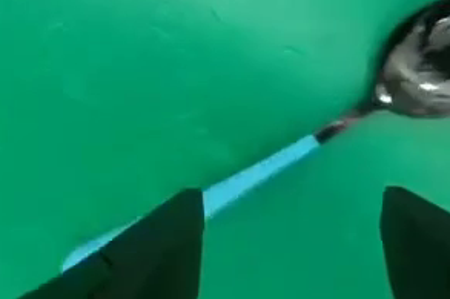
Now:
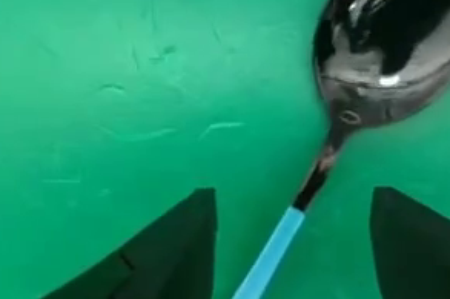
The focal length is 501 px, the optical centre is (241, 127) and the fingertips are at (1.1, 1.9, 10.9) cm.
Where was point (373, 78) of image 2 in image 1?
[418, 80]
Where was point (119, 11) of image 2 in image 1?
out of view
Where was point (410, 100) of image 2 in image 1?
[436, 107]
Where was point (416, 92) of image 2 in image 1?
[443, 104]
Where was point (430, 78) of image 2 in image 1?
out of view
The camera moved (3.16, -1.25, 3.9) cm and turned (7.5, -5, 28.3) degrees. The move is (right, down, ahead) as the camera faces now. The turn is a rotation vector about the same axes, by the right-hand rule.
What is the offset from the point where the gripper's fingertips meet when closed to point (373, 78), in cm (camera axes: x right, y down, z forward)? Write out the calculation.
Same point in image 1: (418, 80)
Lens distortion: small
With the camera's turn undone = (418, 80) rotated by (-7.5, 5, -28.3) degrees = (435, 52)
Parallax in x = 435 - 373 = 62 px
Pixels from centre = 435 - 241 = 194 px
Depth = (focal length · move right - pixels from centre · move ahead) / parallax = (501 · 3.16 - 194 · 3.9) / 62 = (1583.16 - 756.6) / 62 = 826.56 / 62 = 13.3 cm
Right of the camera = (x - centre x) · depth / focal length = (373 - 241) · 13.3 / 501 = 3.5 cm
Down from the camera = (y - centre y) · depth / focal length = (78 - 127) · 13.3 / 501 = -1.3 cm
Offset = (right, down, depth) - fingertips = (3.5, -1.3, 13.3) - (1.1, 1.9, 10.9) = (2.4, -3.2, 2.4) cm
Would the fingertips close on that exact spot? no
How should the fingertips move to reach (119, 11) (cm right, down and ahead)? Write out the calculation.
Same point in image 1: out of view, so can't triangulate
Depth ≈ 15.4 cm
Right of the camera = (x - centre x) · depth / focal length = (119 - 241) · 15.4 / 501 = -3.8 cm
Down from the camera = (y - centre y) · depth / focal length = (11 - 127) · 15.4 / 501 = -3.6 cm
Offset = (right, down, depth) - fingertips = (-3.8, -3.6, 15.4) - (1.1, 1.9, 10.9) = (-4.9, -5.5, 4.5) cm
Would the fingertips close on that exact spot? no
